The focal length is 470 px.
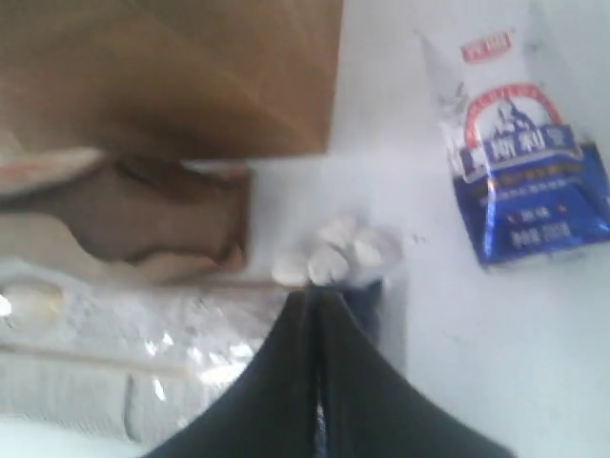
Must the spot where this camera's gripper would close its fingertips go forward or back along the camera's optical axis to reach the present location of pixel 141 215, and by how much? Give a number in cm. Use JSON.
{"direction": "forward", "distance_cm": 6.2}

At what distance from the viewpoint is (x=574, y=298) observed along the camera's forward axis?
0.19m

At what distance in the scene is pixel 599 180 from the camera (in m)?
0.17

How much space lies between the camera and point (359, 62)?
10.24 inches

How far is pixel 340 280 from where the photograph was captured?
0.744 feet

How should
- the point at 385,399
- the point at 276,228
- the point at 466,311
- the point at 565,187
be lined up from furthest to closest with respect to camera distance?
the point at 276,228 → the point at 466,311 → the point at 565,187 → the point at 385,399

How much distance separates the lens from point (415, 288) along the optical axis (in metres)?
0.22

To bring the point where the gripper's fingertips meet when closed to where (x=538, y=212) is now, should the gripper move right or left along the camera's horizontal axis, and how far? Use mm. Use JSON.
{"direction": "right", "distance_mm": 82}

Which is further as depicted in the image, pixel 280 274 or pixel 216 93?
pixel 280 274

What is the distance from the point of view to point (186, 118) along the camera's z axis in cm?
21.3

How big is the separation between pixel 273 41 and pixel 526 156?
0.12m

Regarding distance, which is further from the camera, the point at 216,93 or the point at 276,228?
the point at 276,228

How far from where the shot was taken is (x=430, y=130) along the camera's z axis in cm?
23.4

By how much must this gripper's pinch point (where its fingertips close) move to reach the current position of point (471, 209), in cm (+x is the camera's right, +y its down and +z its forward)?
(6.3, -3.1, 5.6)

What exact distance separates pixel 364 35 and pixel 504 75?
0.11m

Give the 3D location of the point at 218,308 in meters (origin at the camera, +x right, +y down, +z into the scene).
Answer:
(-0.041, 0.048, 0.224)

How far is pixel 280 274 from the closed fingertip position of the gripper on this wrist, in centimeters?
11.2

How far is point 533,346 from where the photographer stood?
0.638 feet

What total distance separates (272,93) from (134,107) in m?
0.06

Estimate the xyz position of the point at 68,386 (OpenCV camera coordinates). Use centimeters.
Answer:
(-11.9, 9.0, 24.0)

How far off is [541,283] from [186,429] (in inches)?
6.96

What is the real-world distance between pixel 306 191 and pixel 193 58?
10.4cm

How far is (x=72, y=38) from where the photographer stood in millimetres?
150

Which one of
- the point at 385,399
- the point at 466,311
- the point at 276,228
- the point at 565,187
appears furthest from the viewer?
the point at 276,228

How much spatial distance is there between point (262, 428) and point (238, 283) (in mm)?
182

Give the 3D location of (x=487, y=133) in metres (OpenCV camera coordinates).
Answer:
(0.068, -0.028, 0.174)

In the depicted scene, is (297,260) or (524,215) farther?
(297,260)
